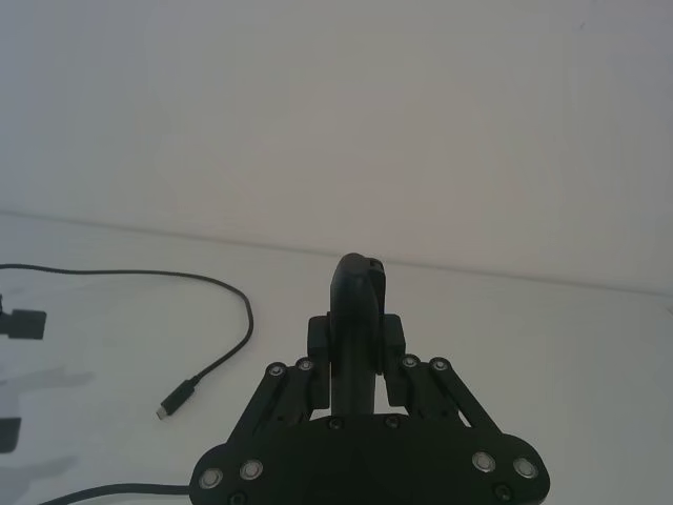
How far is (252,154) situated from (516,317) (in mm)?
372

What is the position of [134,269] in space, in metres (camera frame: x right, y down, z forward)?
(-0.245, 0.021, 0.492)

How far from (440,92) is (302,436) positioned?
0.429 meters

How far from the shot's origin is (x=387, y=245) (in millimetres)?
555

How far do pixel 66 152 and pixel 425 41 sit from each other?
52.8 centimetres

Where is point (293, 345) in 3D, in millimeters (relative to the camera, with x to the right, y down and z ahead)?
(-41, 85, 377)

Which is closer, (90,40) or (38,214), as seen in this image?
(90,40)

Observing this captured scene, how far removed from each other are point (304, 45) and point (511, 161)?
269mm

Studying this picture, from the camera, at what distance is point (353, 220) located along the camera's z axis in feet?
1.809

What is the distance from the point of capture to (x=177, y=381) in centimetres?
33.7

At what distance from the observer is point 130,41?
50.5cm

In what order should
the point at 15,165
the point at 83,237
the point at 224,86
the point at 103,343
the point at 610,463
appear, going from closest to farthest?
the point at 610,463
the point at 103,343
the point at 224,86
the point at 83,237
the point at 15,165

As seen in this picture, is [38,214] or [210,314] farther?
[38,214]

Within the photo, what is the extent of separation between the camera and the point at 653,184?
1.477 ft

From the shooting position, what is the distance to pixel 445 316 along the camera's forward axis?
0.421m

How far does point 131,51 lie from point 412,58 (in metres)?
0.347

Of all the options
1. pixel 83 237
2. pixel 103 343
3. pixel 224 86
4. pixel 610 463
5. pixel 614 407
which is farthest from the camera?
pixel 83 237

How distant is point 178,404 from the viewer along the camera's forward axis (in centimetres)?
31.0

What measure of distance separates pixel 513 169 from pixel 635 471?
313mm

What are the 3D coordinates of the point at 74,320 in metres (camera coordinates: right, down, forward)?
(-0.260, 0.067, 0.403)

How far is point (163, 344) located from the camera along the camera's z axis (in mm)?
375

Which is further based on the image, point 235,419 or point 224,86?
point 224,86

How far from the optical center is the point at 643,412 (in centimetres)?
33.0
